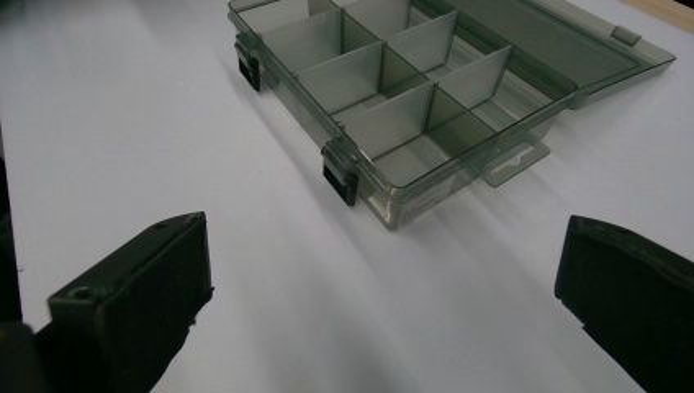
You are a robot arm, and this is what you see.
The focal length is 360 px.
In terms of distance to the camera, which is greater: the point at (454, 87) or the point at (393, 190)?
The point at (454, 87)

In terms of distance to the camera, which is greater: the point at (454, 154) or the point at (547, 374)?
The point at (454, 154)

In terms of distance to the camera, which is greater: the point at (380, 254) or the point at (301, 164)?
The point at (301, 164)

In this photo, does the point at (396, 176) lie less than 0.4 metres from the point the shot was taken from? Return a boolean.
True

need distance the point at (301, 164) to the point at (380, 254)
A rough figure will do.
0.08 metres

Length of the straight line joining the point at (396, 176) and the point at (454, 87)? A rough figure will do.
0.06 metres

